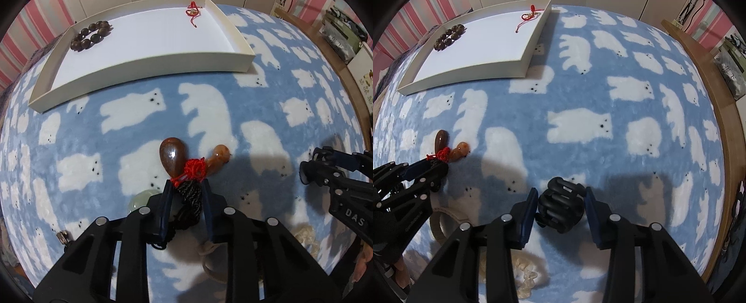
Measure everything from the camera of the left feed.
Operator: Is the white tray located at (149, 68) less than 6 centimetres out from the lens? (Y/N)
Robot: N.
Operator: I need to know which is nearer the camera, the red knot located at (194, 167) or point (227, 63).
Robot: The red knot located at (194, 167), I think.
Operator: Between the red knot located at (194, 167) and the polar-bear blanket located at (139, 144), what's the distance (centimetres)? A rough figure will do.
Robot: Roughly 6 centimetres.
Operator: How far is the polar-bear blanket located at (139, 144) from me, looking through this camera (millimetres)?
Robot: Looks like 138 millimetres.
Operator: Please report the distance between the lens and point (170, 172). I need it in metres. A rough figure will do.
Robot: 0.13 metres.
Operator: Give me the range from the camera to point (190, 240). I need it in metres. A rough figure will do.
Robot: The depth is 0.12 metres.
